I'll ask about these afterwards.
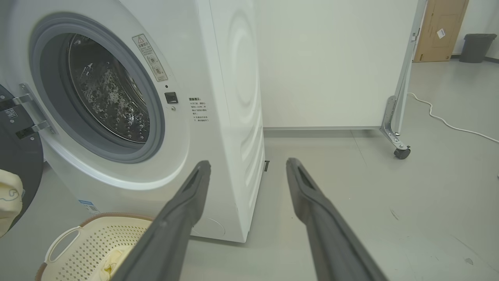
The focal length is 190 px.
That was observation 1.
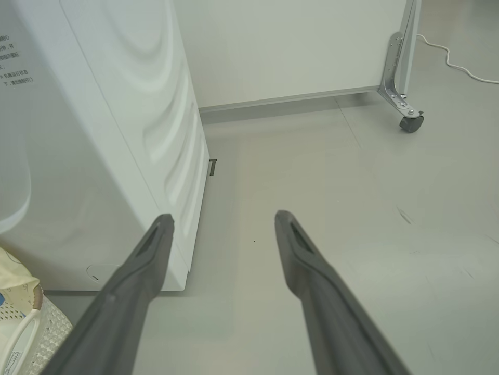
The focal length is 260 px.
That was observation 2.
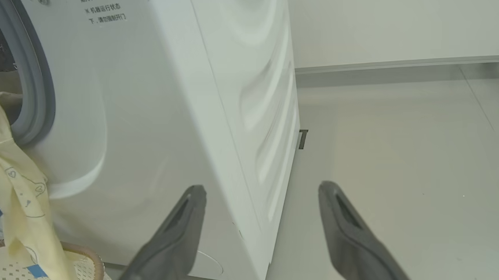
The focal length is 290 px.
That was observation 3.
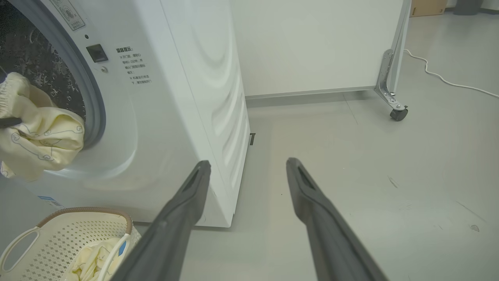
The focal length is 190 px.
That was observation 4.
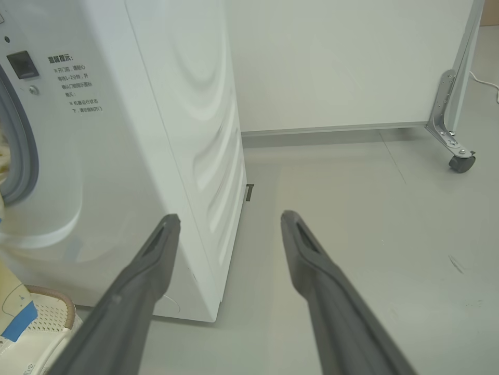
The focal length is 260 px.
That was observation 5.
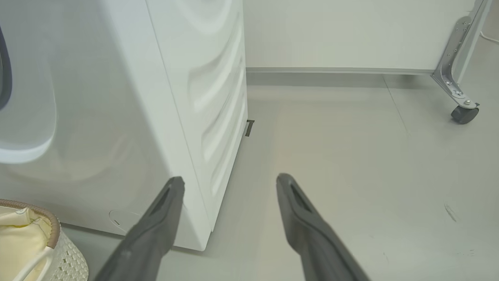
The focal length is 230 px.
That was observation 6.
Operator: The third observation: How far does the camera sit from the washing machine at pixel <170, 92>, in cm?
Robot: About 22.9 cm from the camera.
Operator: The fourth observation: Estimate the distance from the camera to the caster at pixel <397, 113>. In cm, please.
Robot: The depth is 75.0 cm.
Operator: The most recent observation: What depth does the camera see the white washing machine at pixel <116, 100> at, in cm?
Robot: I'd estimate 20.0 cm.
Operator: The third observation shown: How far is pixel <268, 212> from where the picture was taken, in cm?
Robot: The camera is 45.1 cm from pixel <268, 212>.
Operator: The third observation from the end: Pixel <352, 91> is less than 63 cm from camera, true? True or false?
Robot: False
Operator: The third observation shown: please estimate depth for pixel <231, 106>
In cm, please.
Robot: It's 31.1 cm away.
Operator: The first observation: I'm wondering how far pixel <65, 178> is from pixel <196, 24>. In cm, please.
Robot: Somewhere around 64.0 cm.
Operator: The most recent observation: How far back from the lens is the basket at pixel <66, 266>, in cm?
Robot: The basket at pixel <66, 266> sits about 32.1 cm away.
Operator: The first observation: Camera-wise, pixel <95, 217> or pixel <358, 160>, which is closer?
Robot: pixel <95, 217>
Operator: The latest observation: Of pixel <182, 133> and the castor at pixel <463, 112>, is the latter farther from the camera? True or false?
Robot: True
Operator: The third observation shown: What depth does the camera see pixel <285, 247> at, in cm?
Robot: Approximately 49.8 cm.
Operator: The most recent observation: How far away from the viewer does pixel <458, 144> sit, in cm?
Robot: The camera is 61.1 cm from pixel <458, 144>.
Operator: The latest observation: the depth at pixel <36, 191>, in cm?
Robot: Around 36.6 cm.
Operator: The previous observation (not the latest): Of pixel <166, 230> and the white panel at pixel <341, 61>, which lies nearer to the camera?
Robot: Pixel <166, 230>, I think.
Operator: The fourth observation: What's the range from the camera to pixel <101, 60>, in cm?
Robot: About 25.3 cm from the camera.
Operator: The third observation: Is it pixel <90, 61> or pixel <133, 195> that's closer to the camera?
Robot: Pixel <90, 61> is closer.
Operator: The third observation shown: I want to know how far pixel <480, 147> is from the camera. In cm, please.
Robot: Looks like 57.3 cm.
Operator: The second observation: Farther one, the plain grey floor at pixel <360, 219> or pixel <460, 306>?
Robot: The plain grey floor at pixel <360, 219> is the farther one.
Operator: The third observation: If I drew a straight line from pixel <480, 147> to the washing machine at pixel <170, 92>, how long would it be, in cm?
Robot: Looks like 65.1 cm.
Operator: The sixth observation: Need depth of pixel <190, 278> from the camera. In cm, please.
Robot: About 39.2 cm from the camera.
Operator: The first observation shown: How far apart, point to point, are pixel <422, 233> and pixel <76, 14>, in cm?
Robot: Close to 98.5 cm.
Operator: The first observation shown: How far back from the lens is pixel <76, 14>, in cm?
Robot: Somewhere near 31.7 cm.
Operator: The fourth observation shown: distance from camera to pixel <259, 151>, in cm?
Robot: 73.2 cm from the camera.
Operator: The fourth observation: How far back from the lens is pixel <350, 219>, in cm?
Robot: That's 49.7 cm.
